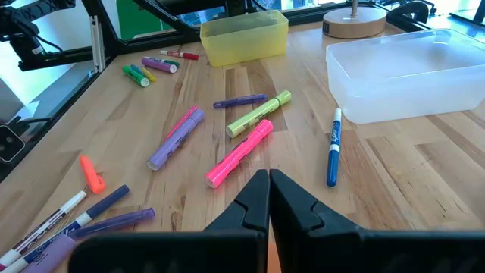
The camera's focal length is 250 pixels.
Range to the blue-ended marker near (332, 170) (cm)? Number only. 25.8
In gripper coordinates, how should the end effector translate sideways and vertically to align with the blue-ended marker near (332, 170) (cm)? 7.9 to the right; 6.9 down
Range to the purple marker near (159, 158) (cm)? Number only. 30.7
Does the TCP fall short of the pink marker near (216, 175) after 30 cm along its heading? no
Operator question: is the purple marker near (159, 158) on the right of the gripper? no
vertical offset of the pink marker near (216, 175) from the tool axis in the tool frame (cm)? 8.1 down
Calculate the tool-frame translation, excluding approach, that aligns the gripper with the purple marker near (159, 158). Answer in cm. 12.2 to the left; 7.8 down
